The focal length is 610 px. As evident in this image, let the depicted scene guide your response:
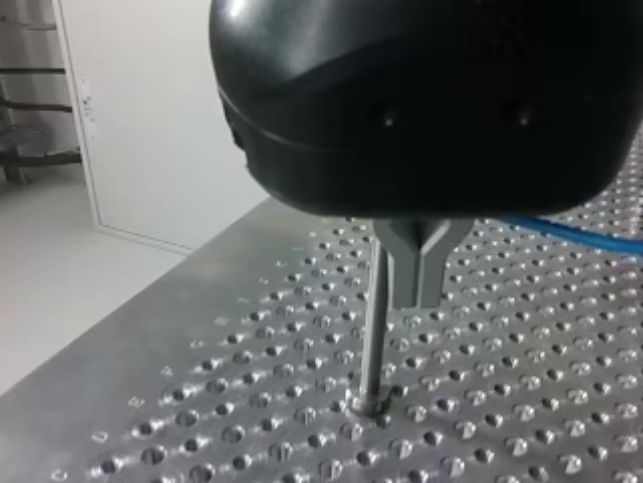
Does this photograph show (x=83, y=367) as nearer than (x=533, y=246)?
Yes

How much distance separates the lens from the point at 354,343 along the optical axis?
285 mm

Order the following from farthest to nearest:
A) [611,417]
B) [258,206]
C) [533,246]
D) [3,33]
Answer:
[3,33] → [258,206] → [533,246] → [611,417]

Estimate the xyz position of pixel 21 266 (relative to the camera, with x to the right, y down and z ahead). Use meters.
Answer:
(-0.771, 0.066, 1.641)

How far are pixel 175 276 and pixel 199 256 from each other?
0.023 m

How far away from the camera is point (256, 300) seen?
0.314 metres

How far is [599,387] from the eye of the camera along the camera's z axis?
264 millimetres

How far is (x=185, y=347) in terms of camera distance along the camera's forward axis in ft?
0.918

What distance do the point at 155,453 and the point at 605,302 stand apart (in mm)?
237

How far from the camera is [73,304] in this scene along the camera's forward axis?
1501 mm

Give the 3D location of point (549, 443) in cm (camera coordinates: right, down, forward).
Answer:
(8.9, 7.9, 23.3)

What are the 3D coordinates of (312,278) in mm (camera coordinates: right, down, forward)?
(-5, 20, 333)

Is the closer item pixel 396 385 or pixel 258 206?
pixel 396 385

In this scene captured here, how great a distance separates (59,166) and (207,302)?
2.018 metres

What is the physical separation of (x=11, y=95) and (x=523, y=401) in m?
2.049

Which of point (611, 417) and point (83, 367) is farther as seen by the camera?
point (83, 367)

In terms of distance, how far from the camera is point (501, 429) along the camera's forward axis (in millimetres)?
238

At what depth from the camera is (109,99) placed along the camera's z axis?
156.6 cm

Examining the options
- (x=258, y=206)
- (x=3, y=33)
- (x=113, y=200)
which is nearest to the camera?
(x=258, y=206)

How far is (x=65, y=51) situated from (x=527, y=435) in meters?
1.587

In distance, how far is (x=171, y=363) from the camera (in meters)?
0.269

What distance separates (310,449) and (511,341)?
0.384ft

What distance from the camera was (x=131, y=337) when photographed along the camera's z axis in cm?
28.5
